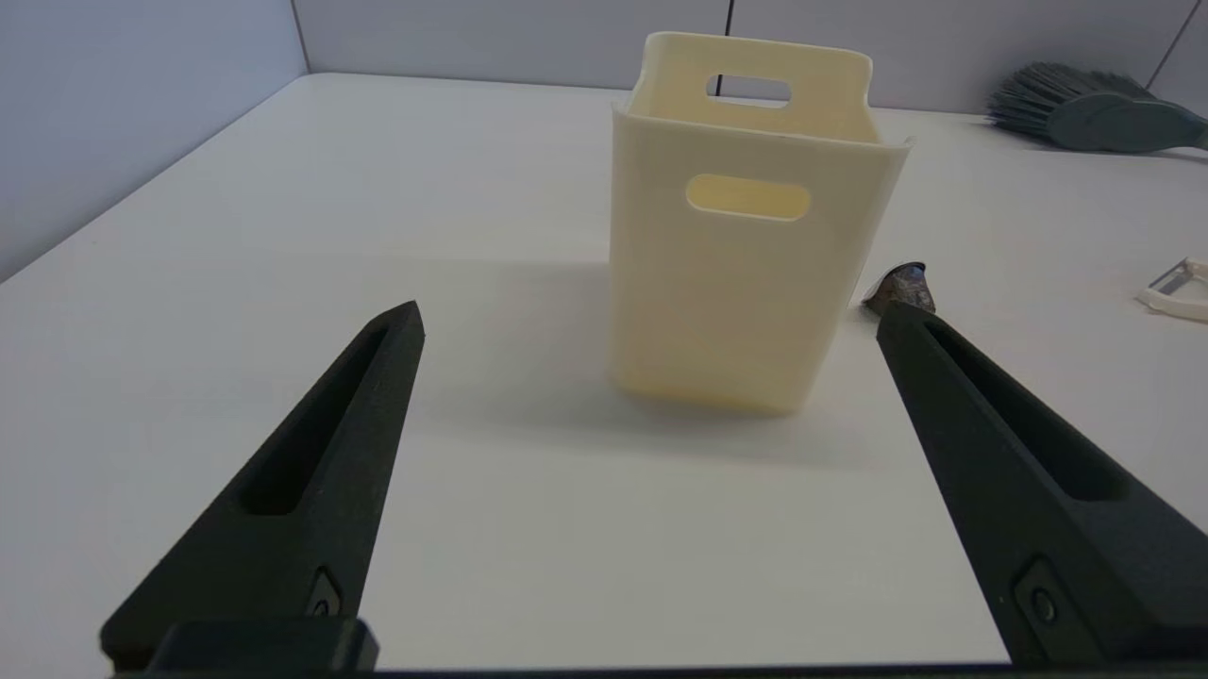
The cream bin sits 22.7 cm from the camera.
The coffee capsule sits 30.9 cm from the camera.
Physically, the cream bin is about 16.2 cm in length.
